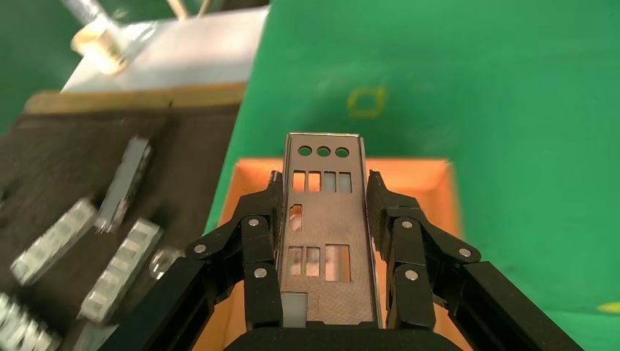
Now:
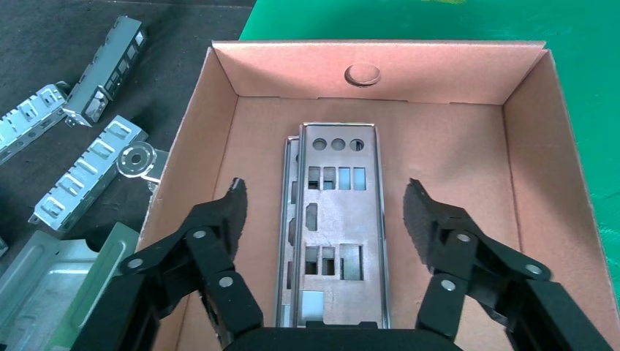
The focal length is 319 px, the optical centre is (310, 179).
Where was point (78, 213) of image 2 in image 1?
[116, 304]
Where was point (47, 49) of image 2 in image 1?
[71, 169]
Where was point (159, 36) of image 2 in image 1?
[161, 146]
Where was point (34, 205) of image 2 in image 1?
[80, 303]
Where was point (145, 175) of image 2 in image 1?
hidden
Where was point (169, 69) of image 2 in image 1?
[173, 174]
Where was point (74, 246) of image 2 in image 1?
hidden
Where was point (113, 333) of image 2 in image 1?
on the gripper
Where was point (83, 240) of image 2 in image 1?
hidden
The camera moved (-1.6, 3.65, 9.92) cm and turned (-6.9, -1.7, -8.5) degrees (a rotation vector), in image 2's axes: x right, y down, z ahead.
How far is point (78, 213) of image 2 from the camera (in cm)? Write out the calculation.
In image 1: (116, 304)
Lens distortion: small
With the camera's turn undone = (116, 304) rotated by (6.9, 1.7, 8.5) degrees = (122, 232)
Disparity in x = 122 - 78 = 44 px
Pixels from centre = 122 - 310 = -188 px
Depth = (focal length * move right - pixels from centre * move ahead) / disparity = (319 * (-1.6) - (-188) * 9.92) / 44 = (-510.4 - (-1864.96)) / 44 = 1354.56 / 44 = 30.8 cm
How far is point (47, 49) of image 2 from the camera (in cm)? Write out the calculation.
In image 1: (71, 169)
Lens distortion: small
With the camera's turn undone = (71, 169) rotated by (6.9, 1.7, 8.5) degrees = (88, 96)
Disparity in y = 96 - 49 = 47 px
Pixels from centre = 96 - 179 = -83 px
Depth = (focal length * move down - pixels from centre * move ahead) / disparity = (319 * 3.65 - (-83) * 9.92) / 47 = (1164.35 - (-823.36)) / 47 = 1987.71 / 47 = 42.3 cm
